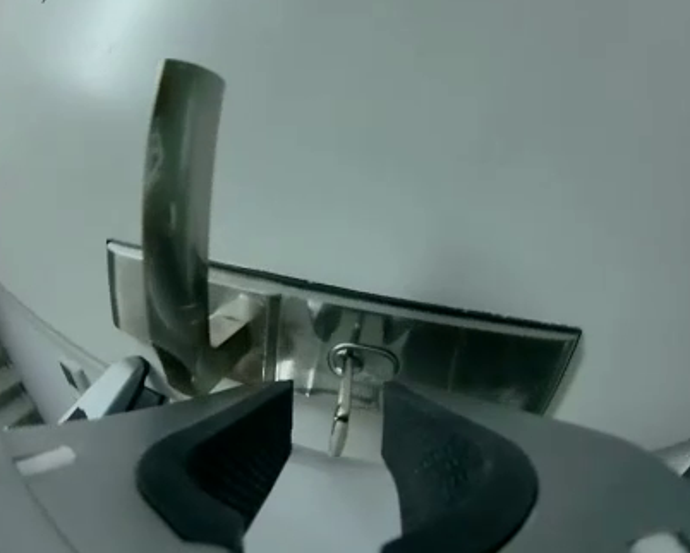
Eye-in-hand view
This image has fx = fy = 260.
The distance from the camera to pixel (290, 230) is 138 mm.
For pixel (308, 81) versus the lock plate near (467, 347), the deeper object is the lock plate near (467, 347).
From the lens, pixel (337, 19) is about 103 mm away.
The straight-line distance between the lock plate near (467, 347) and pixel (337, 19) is 198 mm.
